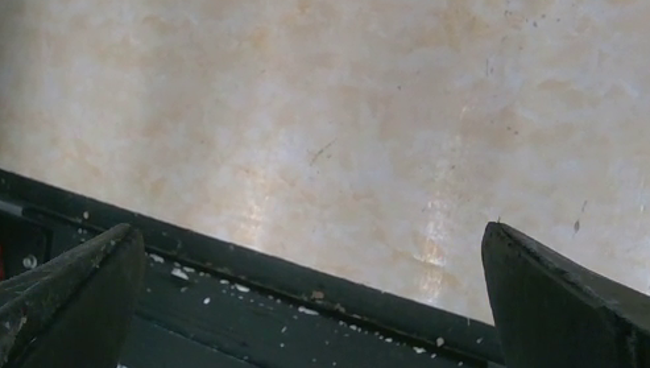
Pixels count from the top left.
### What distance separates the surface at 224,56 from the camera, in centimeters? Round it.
49 centimeters

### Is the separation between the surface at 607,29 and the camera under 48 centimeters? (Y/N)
Y

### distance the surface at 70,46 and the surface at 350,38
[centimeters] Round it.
29 centimeters

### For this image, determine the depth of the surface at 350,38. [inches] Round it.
17 inches

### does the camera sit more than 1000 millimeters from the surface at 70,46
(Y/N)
N

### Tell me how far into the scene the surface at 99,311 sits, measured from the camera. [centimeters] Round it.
12 centimeters

